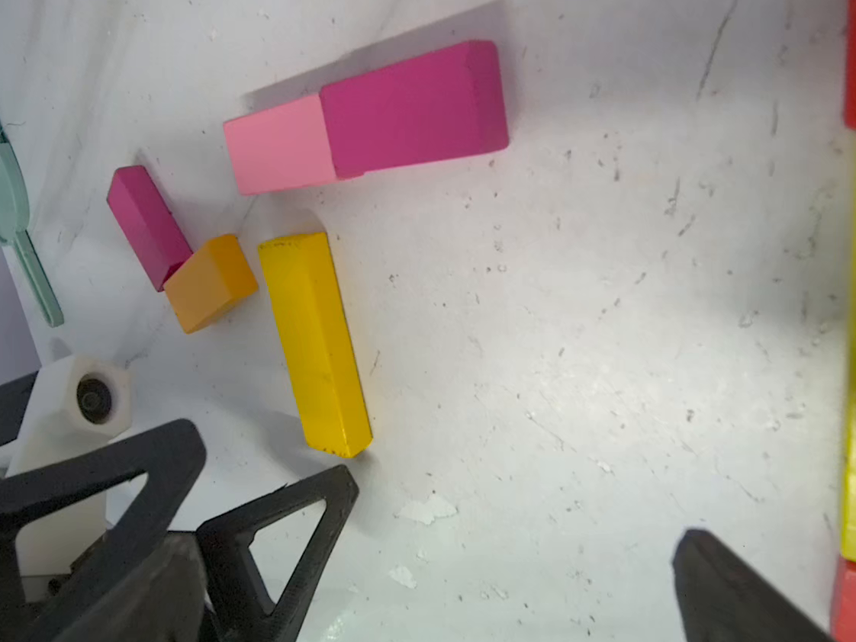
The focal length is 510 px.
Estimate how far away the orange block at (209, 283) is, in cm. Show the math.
Real span ~ 3.2 cm
Opposite edges: (191, 256), (228, 311)
Apparent span = sqrt((228 - 191)**2 + (311 - 256)**2) = 66 px
Depth = focal length * real span / apparent span = 510 * 3.2 / 66 = 24.7 cm
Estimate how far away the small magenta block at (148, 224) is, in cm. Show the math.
Real span ~ 6.2 cm
Opposite edges: (117, 169), (175, 271)
Apparent span = sqrt((175 - 117)**2 + (271 - 169)**2) = 117 px
Depth = focal length * real span / apparent span = 510 * 6.2 / 117 = 27.0 cm
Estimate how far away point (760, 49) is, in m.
0.11
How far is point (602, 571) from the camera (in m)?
0.18
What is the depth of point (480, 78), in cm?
14.1
